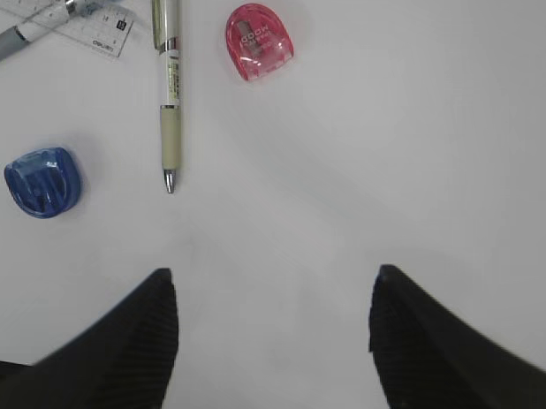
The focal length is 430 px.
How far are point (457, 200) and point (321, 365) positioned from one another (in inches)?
5.85

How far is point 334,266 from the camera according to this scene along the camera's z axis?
299 millimetres

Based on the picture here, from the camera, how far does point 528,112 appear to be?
28.8cm

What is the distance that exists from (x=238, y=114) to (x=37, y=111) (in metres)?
0.125

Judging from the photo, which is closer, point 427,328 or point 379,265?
point 427,328

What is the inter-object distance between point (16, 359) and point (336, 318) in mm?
218

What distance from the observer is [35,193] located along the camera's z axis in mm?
265

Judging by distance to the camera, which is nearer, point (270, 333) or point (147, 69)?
point (147, 69)

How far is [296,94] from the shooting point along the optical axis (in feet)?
0.917

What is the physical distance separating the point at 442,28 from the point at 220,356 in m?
0.264

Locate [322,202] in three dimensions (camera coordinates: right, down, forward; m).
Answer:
(0.033, -0.001, 0.292)

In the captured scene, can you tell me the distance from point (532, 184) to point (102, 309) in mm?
303

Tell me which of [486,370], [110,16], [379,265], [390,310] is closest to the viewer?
[486,370]

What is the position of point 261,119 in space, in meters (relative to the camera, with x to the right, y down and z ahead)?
(-0.007, -0.055, 0.281)

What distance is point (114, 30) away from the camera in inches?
10.16

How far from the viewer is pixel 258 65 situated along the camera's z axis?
265mm

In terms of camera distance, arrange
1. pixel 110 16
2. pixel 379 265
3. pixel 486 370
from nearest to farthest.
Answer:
1. pixel 486 370
2. pixel 110 16
3. pixel 379 265

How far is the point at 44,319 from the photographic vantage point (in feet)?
0.972

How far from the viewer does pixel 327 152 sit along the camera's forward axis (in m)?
0.286

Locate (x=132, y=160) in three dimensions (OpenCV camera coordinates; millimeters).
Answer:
(-90, -29, 281)

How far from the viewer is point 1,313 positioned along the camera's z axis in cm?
29.4

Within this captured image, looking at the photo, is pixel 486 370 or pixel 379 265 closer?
pixel 486 370

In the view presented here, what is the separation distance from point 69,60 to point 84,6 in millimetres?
34
